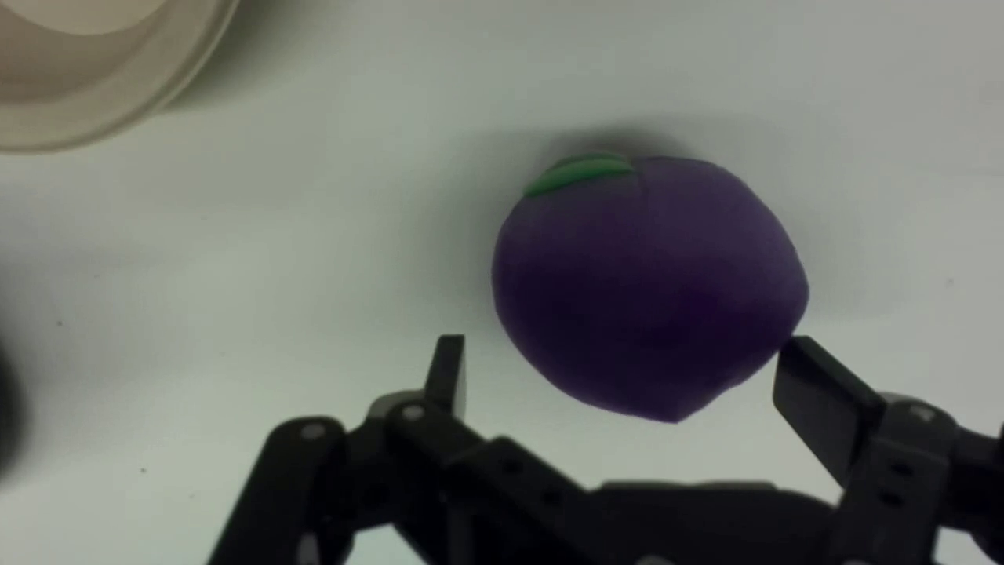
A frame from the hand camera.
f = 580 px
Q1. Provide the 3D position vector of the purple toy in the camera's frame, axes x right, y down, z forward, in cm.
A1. 3.5, 0.0, 13.8

